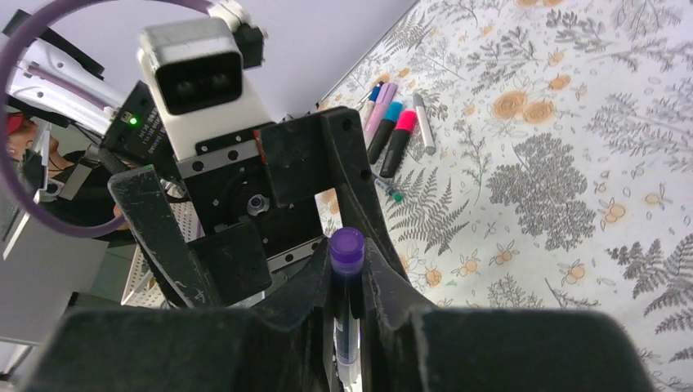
**Distance of point (346,39) from camera < 100 cm?**
yes

**Can you tell how far point (431,108) is from the camera, in cm?**
50.8

**depth from camera for point (439,137)
Use cm.**
47.2

**Measure the straight-line distance from point (55,45) to point (346,39). Use cm.**
56.1

